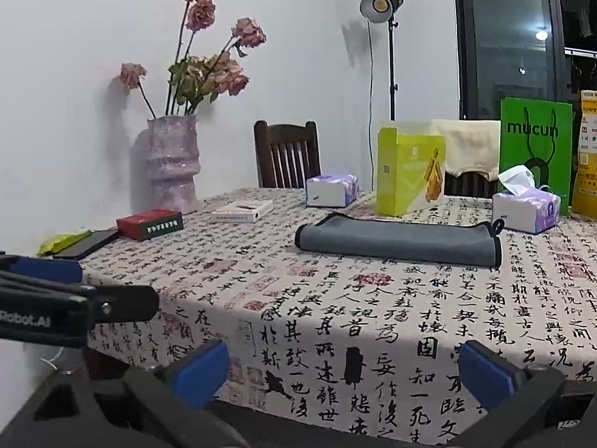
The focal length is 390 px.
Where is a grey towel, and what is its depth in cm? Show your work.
Position in the image: (345, 236)
Endpoints: (296, 232), (500, 244)
Size in pixels = sqrt((500 - 296)**2 + (244 - 232)**2) = 204 px
Real size ~ 29.2 cm
Distance = focal length * real size / size in pixels = 390 * 29.2 / 204 = 55.8 cm
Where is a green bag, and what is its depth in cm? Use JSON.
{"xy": [535, 128], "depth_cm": 78.6}
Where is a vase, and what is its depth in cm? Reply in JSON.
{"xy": [172, 161], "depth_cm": 81.4}
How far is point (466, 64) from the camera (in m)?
2.12
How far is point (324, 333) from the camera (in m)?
0.35
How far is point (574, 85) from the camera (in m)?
2.34
